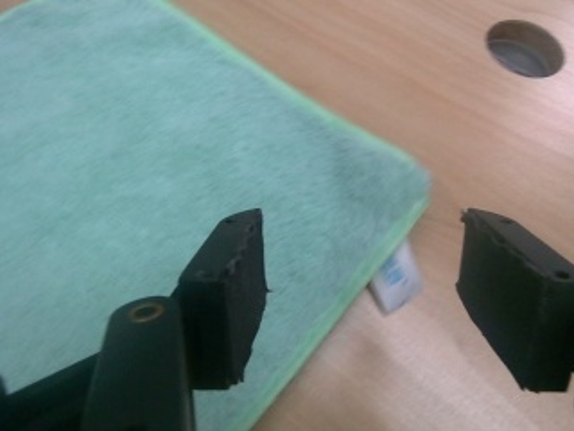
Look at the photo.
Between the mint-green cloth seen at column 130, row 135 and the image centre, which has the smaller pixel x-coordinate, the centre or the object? The object
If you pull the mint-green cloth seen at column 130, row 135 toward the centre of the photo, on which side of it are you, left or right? Right
